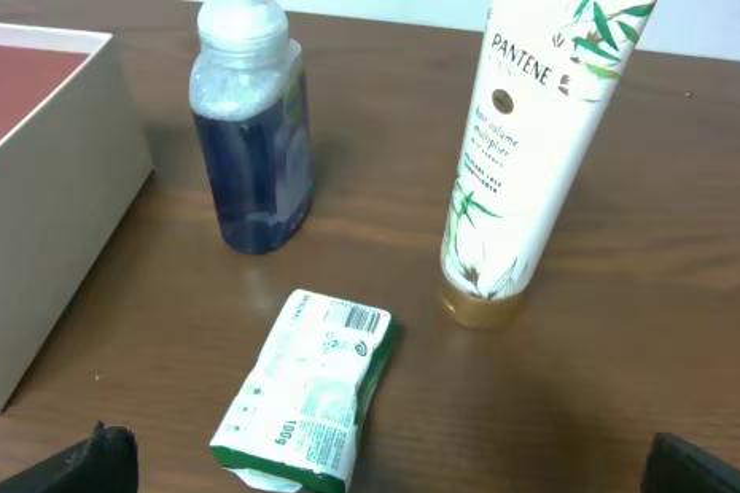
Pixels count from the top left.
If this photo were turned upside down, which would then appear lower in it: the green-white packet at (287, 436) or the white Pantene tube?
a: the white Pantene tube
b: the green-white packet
a: the white Pantene tube
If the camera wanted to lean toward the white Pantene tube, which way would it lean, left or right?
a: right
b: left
a: right
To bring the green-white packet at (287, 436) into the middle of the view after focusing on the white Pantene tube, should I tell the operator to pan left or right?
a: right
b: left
b: left
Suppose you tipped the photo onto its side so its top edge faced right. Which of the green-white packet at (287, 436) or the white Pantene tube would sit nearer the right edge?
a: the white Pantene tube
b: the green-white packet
a: the white Pantene tube
